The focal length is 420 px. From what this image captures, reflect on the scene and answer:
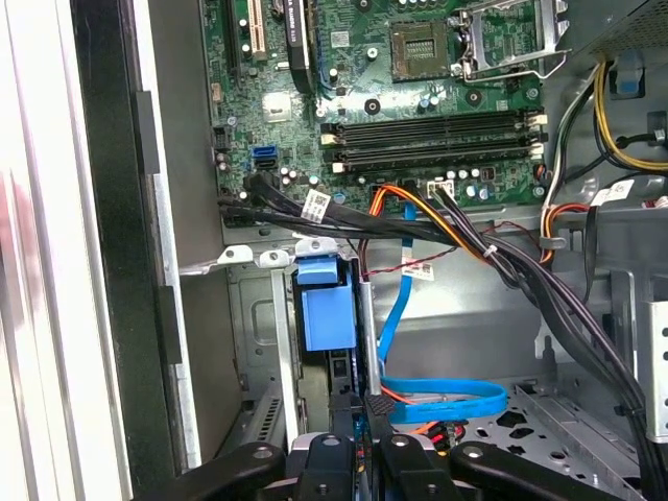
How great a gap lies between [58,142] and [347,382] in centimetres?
30.9

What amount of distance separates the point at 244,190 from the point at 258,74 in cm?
8.6

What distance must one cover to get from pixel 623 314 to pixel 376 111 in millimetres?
231

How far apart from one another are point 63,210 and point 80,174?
0.033 meters

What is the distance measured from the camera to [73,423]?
1.137 feet

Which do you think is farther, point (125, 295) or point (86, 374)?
point (86, 374)

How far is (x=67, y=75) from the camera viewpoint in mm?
328

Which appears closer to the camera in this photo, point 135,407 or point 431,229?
point 135,407

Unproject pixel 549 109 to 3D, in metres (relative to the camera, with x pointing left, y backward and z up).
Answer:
(-0.166, -0.312, 0.111)

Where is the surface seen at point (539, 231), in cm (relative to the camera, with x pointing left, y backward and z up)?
(-15.8, -31.4, 1.8)

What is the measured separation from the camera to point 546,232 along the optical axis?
11.57 inches

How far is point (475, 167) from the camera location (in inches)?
12.00

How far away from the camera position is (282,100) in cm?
30.7

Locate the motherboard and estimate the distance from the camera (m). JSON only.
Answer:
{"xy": [418, 94], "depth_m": 0.305}

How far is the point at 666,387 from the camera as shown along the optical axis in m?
0.171

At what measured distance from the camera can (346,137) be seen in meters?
0.299

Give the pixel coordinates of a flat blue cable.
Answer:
(445,388)

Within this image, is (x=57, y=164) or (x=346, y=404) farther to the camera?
(x=57, y=164)

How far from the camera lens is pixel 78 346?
342 mm
